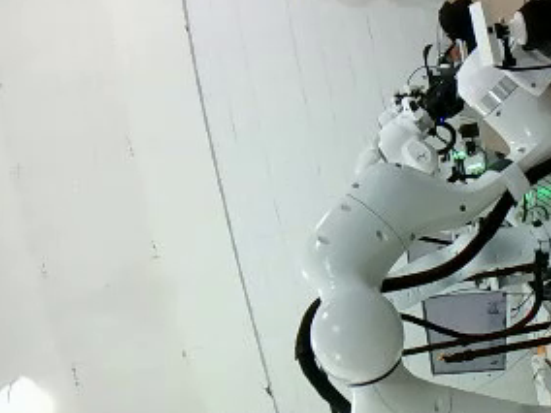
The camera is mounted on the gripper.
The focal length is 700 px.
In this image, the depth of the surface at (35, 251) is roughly 4.7 m.
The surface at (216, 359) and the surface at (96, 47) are 2.3 m apart.
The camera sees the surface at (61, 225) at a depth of 4.7 m.
